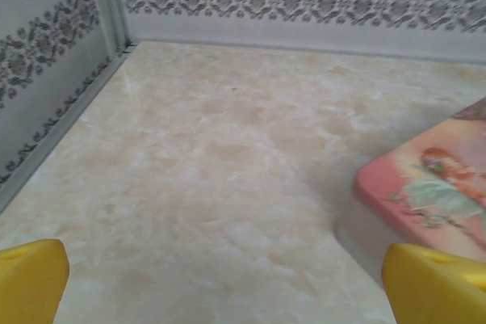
Is the pink illustrated tin at column 433, row 188 left or right of the robot hand?
=> Right
How far does the TCP still need to travel forward to reach the level of the pink illustrated tin at column 433, row 188? Round it.
=> 13 centimetres
